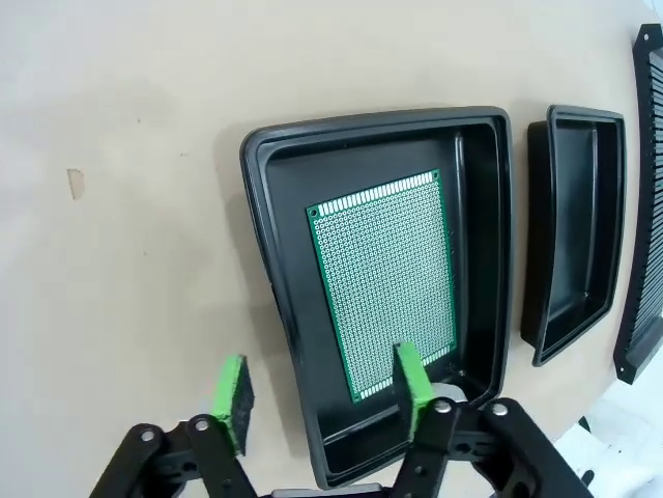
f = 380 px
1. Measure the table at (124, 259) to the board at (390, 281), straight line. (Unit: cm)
13
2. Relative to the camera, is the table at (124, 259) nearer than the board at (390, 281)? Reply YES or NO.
YES
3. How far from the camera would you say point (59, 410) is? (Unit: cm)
14
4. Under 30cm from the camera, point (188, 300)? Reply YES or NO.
YES
